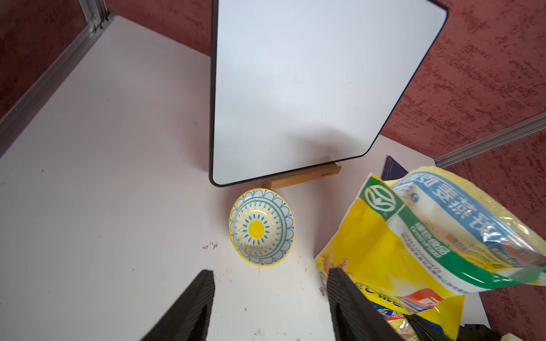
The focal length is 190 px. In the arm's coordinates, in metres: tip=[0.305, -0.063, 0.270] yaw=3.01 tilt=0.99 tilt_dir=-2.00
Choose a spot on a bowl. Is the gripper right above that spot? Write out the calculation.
Bowl: at (262, 228)
Where the gripper would land: (205, 272)
Offset right in the picture ≈ 0.094 m
Offset up in the picture ≈ 0.071 m
Picture right, in the arm's axes = (cos(yaw), sin(yaw)) = (cos(3.01), sin(3.01)) = (-0.991, 0.131)
Picture up, in the arm's axes = (-sin(yaw), cos(yaw)) = (-0.131, -0.991)
Move = offset right × picture right + offset up × picture up = 0.094 × (-0.991, 0.131) + 0.071 × (-0.131, -0.991) = (-0.102, -0.058) m
New position = tip + move = (0.305, -0.063) + (-0.102, -0.058) = (0.203, -0.121) m
Distance to move = √((-0.102)² + (-0.058)²) = 0.117 m
Lined up (within 0.02 m)? 0.117 ≥ 0.02, so no
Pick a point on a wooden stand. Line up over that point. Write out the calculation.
Wooden stand: at (298, 176)
Where the gripper would land: (205, 272)
Offset right in the picture ≈ 0.151 m
Offset up in the picture ≈ 0.160 m
Picture right, in the arm's axes = (cos(yaw), sin(yaw)) = (cos(3.01), sin(3.01)) = (-0.991, 0.131)
Picture up, in the arm's axes = (-sin(yaw), cos(yaw)) = (-0.131, -0.991)
Move = offset right × picture right + offset up × picture up = 0.151 × (-0.991, 0.131) + 0.160 × (-0.131, -0.991) = (-0.171, -0.139) m
New position = tip + move = (0.305, -0.063) + (-0.171, -0.139) = (0.134, -0.202) m
Distance to move = √((-0.171)² + (-0.139)²) = 0.220 m
Lined up before moving (within 0.02 m)? 0.220 ≥ 0.02, so no
